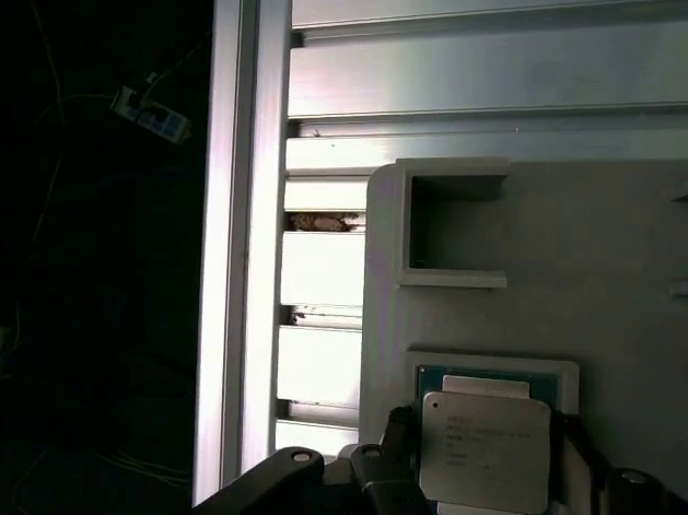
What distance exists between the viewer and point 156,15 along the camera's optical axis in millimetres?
1078

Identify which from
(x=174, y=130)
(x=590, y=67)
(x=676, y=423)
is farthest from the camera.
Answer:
(x=174, y=130)

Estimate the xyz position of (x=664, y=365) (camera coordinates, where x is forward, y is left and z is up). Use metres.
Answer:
(0.141, -0.105, -0.036)

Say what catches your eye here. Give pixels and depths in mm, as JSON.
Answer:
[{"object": "cpu", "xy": [486, 451], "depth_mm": 142}]

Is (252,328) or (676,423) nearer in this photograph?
(676,423)

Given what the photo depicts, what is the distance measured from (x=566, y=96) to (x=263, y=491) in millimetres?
163

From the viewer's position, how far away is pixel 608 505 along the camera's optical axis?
0.316ft

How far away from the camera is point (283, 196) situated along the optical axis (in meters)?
0.183

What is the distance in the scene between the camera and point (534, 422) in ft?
0.460

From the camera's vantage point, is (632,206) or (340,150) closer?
(632,206)

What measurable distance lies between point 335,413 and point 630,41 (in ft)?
0.580

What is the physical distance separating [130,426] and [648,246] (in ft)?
3.706

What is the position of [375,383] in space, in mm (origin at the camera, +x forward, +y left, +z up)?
(162, -12, -47)

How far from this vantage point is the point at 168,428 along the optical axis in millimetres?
982

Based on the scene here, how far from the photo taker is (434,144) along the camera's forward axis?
0.559 ft

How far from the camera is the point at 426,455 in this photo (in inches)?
5.78

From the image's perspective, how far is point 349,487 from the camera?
10.8 centimetres

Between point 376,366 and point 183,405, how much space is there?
945 millimetres
